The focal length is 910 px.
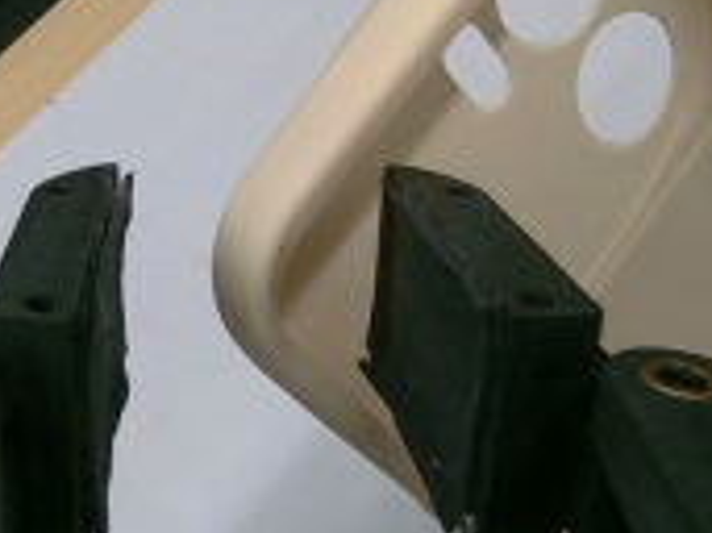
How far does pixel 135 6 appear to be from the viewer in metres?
0.49

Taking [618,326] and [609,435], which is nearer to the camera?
[609,435]

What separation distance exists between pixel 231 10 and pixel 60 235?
361 millimetres

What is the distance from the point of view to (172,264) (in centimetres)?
34.6

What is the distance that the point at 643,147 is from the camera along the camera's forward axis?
0.14 meters

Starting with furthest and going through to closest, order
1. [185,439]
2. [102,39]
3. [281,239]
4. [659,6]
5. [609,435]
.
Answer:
[102,39] > [185,439] > [659,6] > [281,239] > [609,435]

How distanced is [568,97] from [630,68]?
232 mm

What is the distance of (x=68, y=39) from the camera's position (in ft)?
1.60

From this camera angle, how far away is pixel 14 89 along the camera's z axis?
0.47 metres

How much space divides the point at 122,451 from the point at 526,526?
0.788 ft

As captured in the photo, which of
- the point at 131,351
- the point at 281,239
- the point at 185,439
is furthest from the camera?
the point at 131,351

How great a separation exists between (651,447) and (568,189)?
6.7cm

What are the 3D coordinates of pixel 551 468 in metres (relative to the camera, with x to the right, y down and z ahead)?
(0.017, 0.018, 0.085)

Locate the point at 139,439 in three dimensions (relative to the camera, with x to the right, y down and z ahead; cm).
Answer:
(-7.5, 6.0, 30.5)

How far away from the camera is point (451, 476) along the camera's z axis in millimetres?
87

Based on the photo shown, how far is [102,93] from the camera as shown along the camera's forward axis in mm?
418

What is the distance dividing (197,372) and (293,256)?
21.7 cm

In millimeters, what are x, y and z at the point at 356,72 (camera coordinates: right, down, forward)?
(0, -21, 101)

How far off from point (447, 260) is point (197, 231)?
0.28m

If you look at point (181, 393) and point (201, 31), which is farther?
point (201, 31)

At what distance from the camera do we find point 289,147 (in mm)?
100

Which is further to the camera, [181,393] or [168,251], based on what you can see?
[168,251]

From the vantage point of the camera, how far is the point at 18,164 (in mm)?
405
